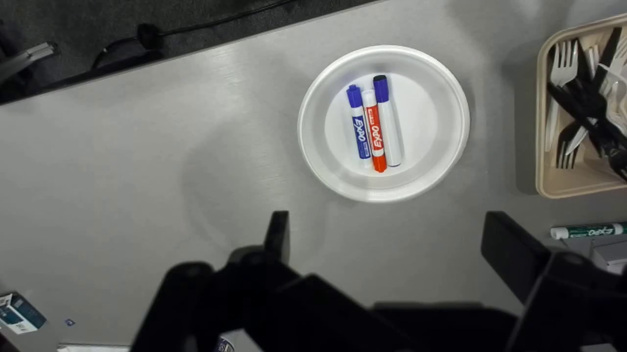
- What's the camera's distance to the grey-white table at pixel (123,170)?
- Measured from the camera, the grey-white table is 0.572 metres away.
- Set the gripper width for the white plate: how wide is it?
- The white plate measures 0.224 metres across.
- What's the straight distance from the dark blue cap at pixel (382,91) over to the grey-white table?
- Taking depth into account, the dark blue cap and the grey-white table are 0.419 metres apart.
